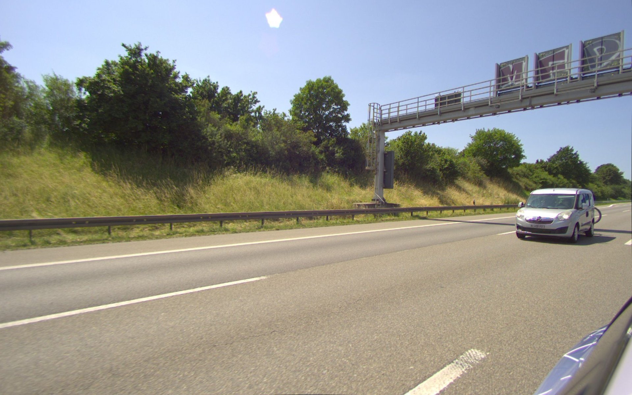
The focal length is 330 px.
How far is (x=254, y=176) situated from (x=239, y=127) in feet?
14.3

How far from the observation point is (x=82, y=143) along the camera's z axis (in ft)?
60.6

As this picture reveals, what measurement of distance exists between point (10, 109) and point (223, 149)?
36.3 feet

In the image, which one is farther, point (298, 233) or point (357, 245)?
point (298, 233)

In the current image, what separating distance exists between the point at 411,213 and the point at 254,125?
49.1ft

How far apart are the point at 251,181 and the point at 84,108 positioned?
34.4 ft

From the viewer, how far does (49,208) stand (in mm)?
13033

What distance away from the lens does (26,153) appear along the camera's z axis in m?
16.0

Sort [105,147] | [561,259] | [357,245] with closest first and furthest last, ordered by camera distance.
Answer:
[561,259] < [357,245] < [105,147]

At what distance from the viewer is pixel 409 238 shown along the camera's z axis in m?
11.3

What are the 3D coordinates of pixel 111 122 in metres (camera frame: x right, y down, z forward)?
(-11.59, -3.95, 18.89)

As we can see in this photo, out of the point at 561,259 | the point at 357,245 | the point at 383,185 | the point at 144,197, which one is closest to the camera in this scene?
the point at 561,259

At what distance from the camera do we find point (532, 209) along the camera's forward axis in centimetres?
1157

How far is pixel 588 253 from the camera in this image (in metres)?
8.49

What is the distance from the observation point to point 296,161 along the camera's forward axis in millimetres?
25974

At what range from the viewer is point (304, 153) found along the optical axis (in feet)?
84.4

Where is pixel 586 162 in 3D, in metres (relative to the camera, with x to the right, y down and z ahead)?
(66.28, -7.22, 78.80)

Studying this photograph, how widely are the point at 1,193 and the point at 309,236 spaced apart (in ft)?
39.4

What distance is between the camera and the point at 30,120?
17.3m

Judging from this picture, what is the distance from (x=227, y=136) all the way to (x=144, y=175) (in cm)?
813

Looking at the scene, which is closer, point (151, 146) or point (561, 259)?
point (561, 259)

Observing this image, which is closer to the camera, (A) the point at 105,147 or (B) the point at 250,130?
(A) the point at 105,147

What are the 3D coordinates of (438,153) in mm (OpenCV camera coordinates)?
(15591, -4712, 40211)
